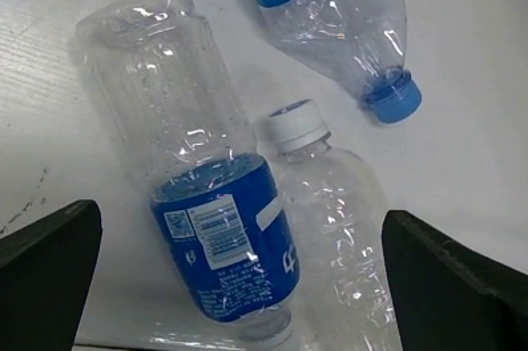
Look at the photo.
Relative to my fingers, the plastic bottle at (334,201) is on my right.
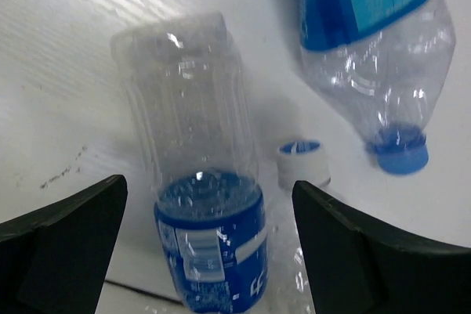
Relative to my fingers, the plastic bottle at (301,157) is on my right.
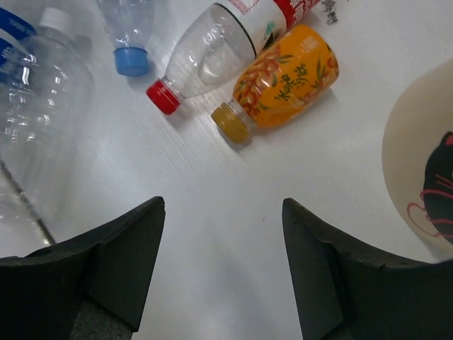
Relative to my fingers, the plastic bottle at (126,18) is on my left.
